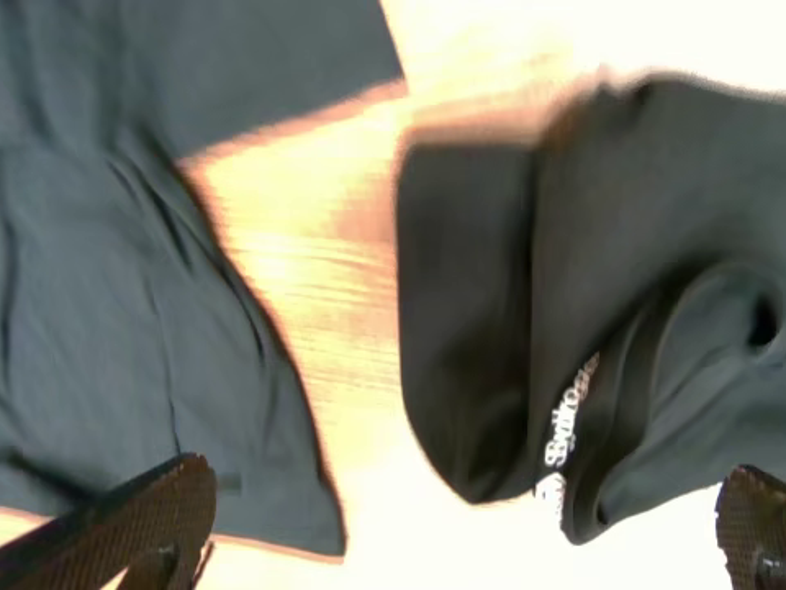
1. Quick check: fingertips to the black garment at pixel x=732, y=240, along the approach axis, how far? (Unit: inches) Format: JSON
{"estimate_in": 5.8}
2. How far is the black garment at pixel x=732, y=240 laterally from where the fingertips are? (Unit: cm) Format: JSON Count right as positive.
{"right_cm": 11.5}
